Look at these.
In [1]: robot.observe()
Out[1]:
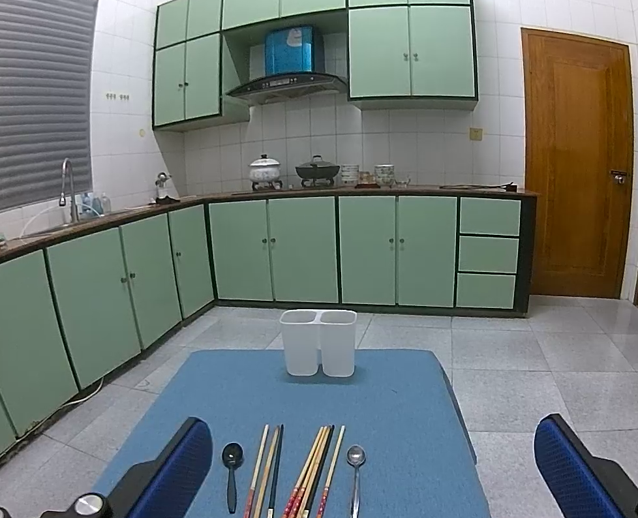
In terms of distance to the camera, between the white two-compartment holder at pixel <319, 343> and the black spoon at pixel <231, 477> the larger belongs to the white two-compartment holder.
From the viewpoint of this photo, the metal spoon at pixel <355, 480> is 0.50 metres away.
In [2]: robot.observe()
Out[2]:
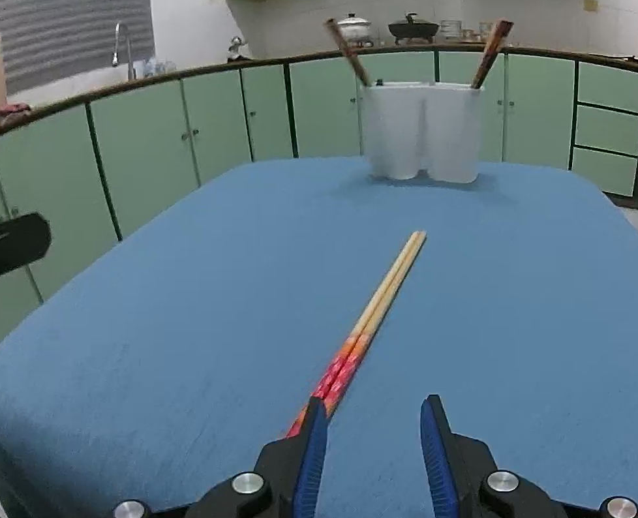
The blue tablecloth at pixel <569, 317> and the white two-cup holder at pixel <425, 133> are 0.32 metres apart.
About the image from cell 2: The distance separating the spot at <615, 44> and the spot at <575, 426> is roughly 2.70 metres.
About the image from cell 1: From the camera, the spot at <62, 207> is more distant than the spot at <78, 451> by 0.81 metres.
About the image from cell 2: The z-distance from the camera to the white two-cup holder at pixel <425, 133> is 0.47 metres.
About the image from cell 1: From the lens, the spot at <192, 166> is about 3.32 metres away.
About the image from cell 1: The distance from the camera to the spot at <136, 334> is 2.03 metres.
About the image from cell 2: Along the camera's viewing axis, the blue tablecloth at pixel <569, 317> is 0.22 metres out.
